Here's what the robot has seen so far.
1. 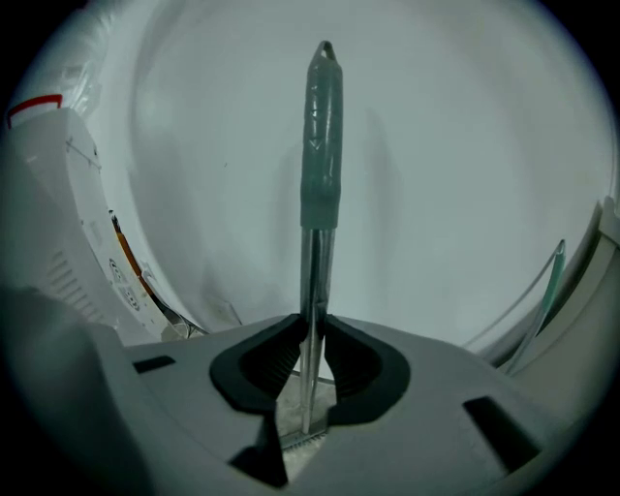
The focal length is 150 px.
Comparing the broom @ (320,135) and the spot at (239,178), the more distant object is the spot at (239,178).
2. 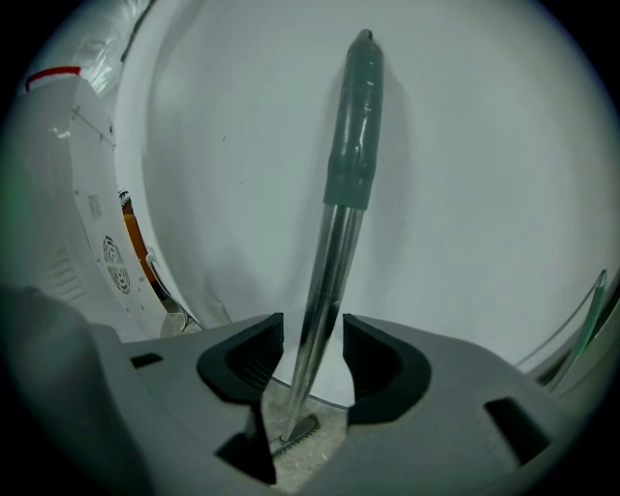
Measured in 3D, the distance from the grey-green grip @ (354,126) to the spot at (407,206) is 5.5 centimeters.
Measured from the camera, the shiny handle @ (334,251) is 8.1 centimeters away.
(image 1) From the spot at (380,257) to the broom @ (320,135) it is 12.6 centimeters.
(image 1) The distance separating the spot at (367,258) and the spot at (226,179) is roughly 18.0 centimeters.
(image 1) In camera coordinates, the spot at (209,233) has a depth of 19.4 centimeters.
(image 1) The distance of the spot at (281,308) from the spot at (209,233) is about 16.9 centimeters.
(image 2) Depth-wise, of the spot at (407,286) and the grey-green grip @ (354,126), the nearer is the grey-green grip @ (354,126).
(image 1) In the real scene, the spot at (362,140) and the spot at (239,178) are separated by 12.6 centimeters, point to point.
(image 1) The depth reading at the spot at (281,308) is 23.9 centimeters.
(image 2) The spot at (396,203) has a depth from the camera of 7.8 centimeters.
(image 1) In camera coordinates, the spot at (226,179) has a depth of 14.6 centimeters.
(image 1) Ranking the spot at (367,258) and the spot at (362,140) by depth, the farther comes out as the spot at (367,258).
